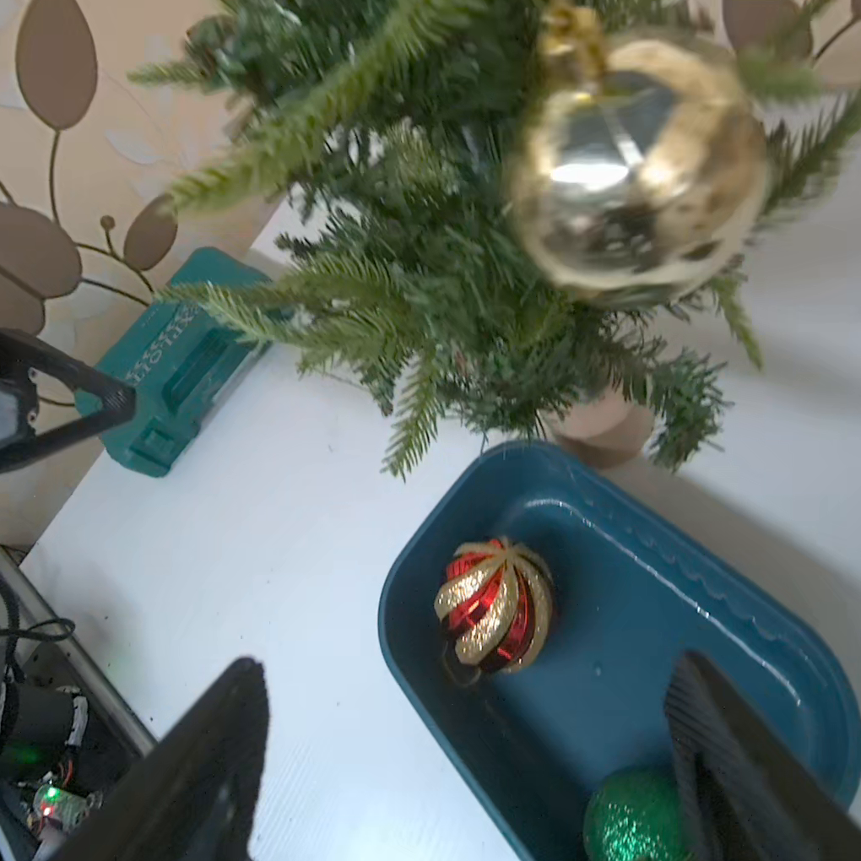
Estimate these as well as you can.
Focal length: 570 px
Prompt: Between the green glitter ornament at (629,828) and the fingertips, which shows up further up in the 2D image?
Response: the fingertips

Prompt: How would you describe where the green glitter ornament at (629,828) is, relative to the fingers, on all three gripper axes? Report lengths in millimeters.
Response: right by 86, down by 230, forward by 96

